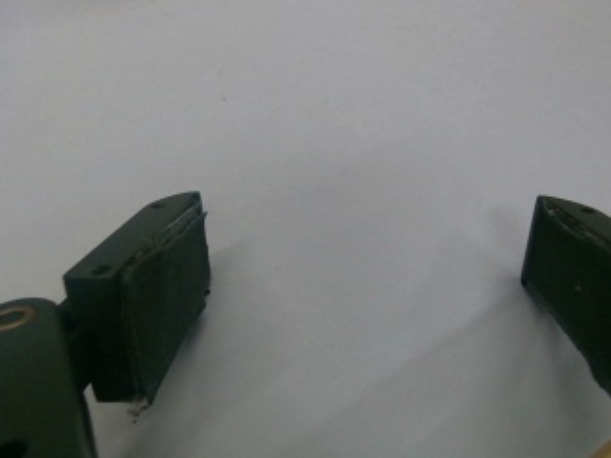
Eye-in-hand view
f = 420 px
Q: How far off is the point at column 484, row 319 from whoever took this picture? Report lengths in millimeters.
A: about 98mm
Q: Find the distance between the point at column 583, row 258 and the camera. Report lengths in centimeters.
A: about 7.1cm
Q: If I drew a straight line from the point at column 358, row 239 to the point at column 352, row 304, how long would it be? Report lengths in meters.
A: about 0.019m
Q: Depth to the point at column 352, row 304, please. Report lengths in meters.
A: about 0.102m
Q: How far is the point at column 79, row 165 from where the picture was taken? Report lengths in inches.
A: about 5.2in
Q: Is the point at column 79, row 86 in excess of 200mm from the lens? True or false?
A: false
